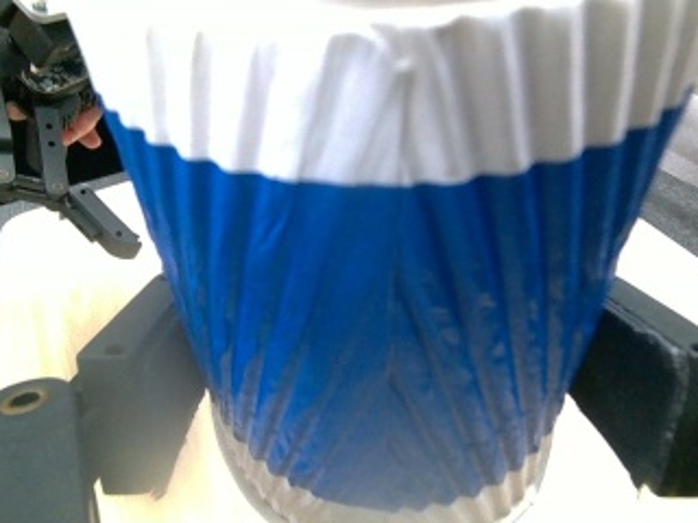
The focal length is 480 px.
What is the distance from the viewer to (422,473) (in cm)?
6.8

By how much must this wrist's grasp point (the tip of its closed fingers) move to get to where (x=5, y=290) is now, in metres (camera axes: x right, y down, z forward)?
(-0.339, 0.022, 0.335)

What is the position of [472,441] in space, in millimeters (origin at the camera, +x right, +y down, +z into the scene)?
(17, 25, 66)

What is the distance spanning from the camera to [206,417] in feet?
1.15

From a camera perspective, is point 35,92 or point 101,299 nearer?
point 35,92

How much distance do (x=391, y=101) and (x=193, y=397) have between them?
0.06m

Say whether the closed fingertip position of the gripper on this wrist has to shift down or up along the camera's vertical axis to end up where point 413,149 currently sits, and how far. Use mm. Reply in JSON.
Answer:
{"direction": "up", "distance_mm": 17}

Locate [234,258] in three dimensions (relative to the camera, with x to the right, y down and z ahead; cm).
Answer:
(-1.3, 0.0, 5.4)

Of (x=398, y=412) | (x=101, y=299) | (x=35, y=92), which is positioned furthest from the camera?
(x=101, y=299)

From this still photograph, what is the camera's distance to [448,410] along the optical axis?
6.2 cm

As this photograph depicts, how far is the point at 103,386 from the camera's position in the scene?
6.5 cm

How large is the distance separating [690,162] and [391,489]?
1.94 meters

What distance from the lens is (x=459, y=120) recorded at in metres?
0.04

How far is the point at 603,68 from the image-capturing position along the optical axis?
0.04 metres

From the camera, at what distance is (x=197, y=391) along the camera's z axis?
0.267ft

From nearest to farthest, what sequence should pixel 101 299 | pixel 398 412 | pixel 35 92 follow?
pixel 398 412, pixel 35 92, pixel 101 299

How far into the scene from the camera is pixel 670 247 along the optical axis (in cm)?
44.7

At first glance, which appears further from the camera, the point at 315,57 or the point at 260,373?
the point at 260,373

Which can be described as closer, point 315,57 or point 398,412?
point 315,57

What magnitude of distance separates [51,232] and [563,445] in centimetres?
52.6

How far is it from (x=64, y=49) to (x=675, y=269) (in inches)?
19.24

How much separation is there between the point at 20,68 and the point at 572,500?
400mm

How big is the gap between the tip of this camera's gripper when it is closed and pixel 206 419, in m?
0.28

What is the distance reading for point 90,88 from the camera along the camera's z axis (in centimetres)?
25.6

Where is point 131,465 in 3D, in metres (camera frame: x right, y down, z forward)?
(-0.032, 0.030, 0.069)

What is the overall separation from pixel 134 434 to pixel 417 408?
4.1cm

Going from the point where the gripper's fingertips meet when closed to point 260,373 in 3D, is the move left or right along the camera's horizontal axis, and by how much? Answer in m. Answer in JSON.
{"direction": "left", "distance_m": 0.018}
